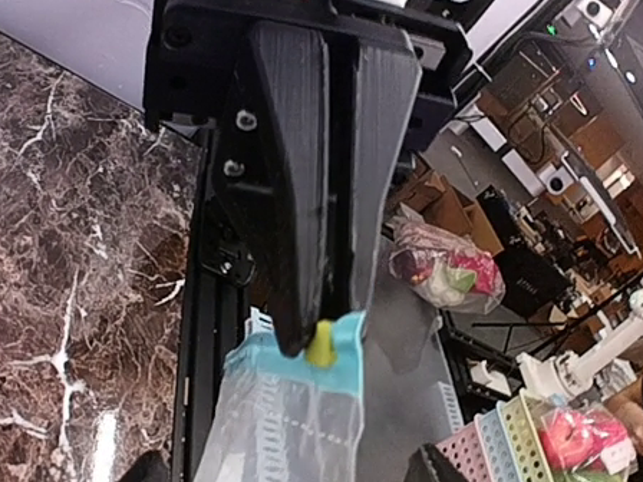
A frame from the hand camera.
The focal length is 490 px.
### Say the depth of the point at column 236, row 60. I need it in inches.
5.2

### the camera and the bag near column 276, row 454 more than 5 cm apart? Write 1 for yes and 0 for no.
1

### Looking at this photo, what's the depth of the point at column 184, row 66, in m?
0.133

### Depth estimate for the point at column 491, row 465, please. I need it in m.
0.553

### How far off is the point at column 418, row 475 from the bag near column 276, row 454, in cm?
3.2

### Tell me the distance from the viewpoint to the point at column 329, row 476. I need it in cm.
9.6

